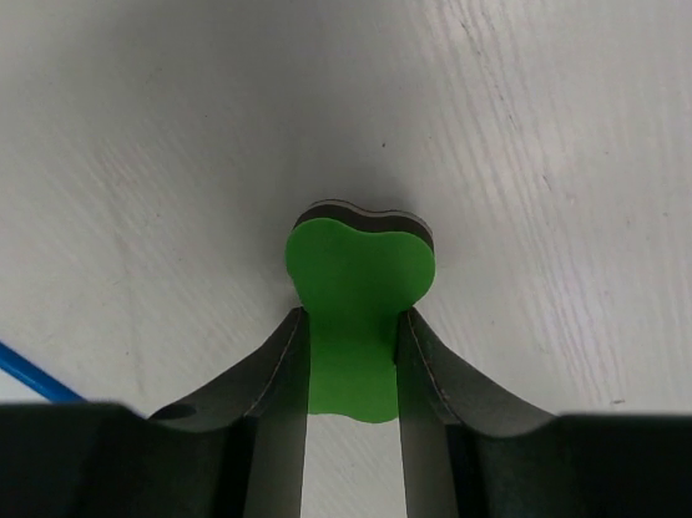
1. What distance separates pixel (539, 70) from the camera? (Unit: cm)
13.2 centimeters
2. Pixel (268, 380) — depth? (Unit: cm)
9.0 centimeters
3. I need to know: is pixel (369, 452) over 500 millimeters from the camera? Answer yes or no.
No
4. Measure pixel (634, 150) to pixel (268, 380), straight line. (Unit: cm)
12.5 centimeters
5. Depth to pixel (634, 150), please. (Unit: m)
0.142 meters
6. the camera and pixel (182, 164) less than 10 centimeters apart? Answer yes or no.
No
